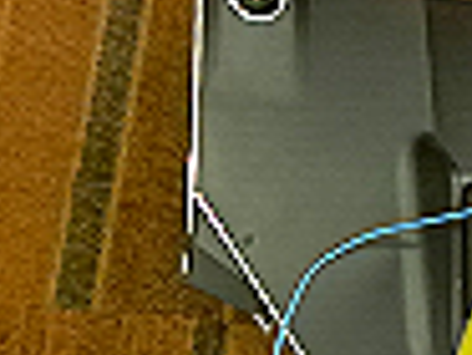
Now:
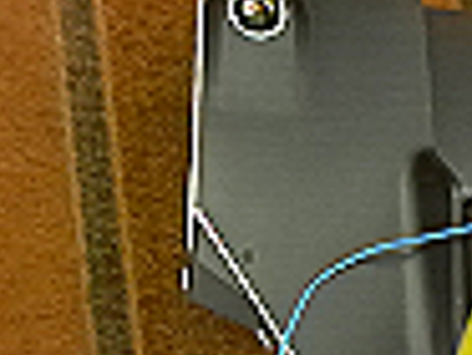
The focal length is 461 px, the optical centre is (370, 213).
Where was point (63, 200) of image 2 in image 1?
[76, 86]
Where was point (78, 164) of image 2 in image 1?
[100, 57]
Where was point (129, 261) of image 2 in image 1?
[121, 161]
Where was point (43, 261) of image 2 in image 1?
[39, 138]
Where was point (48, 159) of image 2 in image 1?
[73, 45]
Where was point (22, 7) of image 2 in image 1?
out of view
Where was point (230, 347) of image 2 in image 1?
hidden
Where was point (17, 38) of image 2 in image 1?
out of view
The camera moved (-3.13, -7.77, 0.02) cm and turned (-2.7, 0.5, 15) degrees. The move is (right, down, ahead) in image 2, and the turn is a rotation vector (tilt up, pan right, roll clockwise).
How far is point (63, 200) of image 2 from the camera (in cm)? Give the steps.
In image 1: (76, 86)
Lens distortion: small
Corrected for the turn = (76, 86) rotated by (2.7, -0.5, -15) degrees = (41, 145)
Shift in y = 145 - 200 = -55 px
Pixels from centre = 145 - 213 = -68 px
Depth = (focal length * move down - pixels from centre * move ahead) / shift = (461 * (-7.77) - (-68) * 0.02) / (-55) = (-3581.97 - (-1.36)) / (-55) = -3580.61 / (-55) = 65.1 cm
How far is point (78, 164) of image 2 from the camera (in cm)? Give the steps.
In image 1: (100, 57)
Lens distortion: small
Corrected for the turn = (100, 57) rotated by (2.7, -0.5, -15) degrees = (56, 110)
Shift in y = 110 - 164 = -54 px
Pixels from centre = 110 - 213 = -103 px
Depth = (focal length * move down - pixels from centre * move ahead) / shift = (461 * (-7.77) - (-103) * 0.02) / (-54) = (-3581.97 - (-2.06)) / (-54) = -3579.91 / (-54) = 66.3 cm
